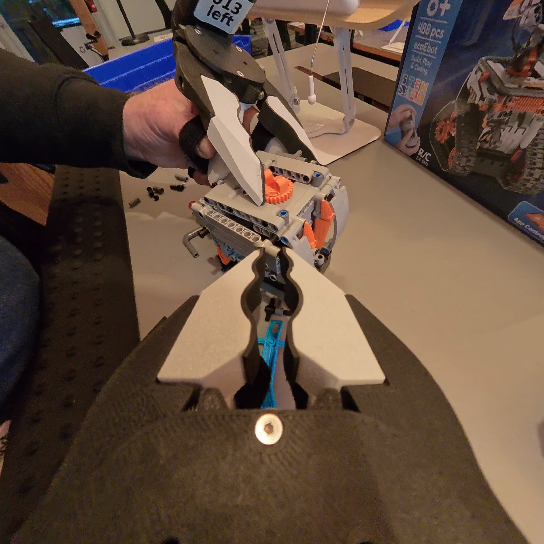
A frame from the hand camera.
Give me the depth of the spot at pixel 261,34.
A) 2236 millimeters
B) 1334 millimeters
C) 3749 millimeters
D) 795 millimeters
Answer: C
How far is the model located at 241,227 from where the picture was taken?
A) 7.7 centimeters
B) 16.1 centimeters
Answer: B
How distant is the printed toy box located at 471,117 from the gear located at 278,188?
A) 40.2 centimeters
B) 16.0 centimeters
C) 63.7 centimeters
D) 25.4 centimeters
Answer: D
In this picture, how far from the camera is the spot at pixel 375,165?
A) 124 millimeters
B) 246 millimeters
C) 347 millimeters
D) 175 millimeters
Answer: C
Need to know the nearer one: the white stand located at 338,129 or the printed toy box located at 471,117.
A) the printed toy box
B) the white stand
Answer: A
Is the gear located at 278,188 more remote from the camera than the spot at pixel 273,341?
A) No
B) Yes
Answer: A
